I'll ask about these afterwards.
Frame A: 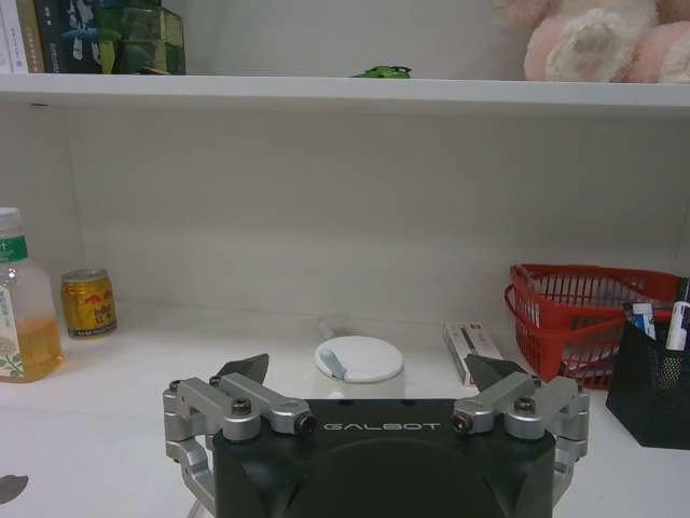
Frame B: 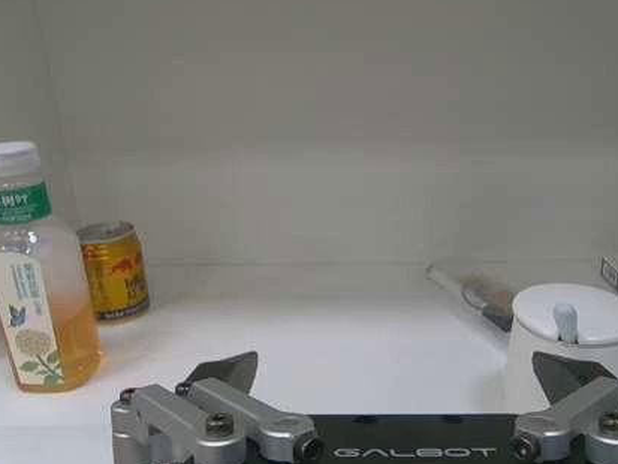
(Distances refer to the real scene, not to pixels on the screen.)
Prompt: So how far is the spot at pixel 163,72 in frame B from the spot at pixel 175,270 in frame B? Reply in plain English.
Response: My estimate is 9.2 inches.

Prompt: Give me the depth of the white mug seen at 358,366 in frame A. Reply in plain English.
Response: Around 15.1 inches.

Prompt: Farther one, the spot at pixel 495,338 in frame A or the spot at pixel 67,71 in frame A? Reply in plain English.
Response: Looks like the spot at pixel 495,338 in frame A.

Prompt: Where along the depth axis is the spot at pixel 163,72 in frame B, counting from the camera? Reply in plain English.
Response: Estimated at 26.5 inches.

